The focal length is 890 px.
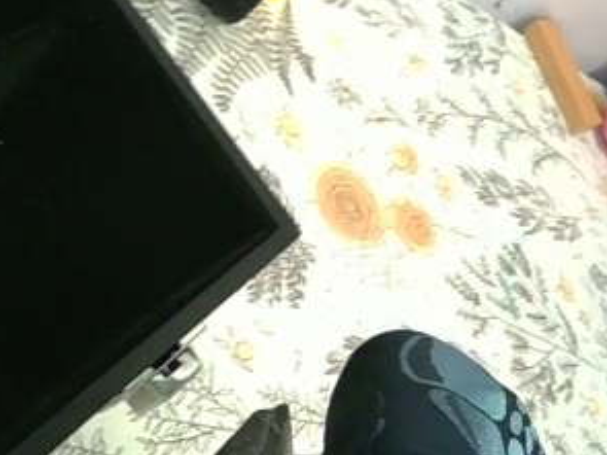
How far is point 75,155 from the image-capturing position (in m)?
0.269

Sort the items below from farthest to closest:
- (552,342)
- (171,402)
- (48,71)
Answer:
(552,342)
(171,402)
(48,71)

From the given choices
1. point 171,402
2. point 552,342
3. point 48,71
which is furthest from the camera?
point 552,342

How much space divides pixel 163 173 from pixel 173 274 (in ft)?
0.098

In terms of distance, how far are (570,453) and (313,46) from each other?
0.766 feet

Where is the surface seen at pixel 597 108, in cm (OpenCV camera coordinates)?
(20.3, -8.1, 61.2)

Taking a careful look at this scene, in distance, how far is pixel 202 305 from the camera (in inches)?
8.66

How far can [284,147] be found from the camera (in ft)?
1.258

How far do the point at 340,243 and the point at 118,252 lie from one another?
13.0 centimetres

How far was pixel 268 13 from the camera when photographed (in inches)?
16.39

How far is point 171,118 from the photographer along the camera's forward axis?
0.818ft

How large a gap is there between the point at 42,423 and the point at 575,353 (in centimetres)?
34.7

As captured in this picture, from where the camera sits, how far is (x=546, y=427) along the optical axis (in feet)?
1.373

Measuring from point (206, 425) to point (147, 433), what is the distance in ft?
0.077

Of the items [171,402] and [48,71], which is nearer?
[48,71]

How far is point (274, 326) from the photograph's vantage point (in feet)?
1.099

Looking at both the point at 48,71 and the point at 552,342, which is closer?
the point at 48,71

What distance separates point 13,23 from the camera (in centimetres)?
25.7

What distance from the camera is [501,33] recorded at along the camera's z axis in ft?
1.849

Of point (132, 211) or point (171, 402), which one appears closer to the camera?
point (132, 211)

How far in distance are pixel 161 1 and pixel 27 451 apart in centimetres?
23.8

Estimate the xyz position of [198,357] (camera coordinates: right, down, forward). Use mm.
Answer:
(-36, 45, 306)

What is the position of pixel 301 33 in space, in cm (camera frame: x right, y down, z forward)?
(0.0, -8.9, 42.5)
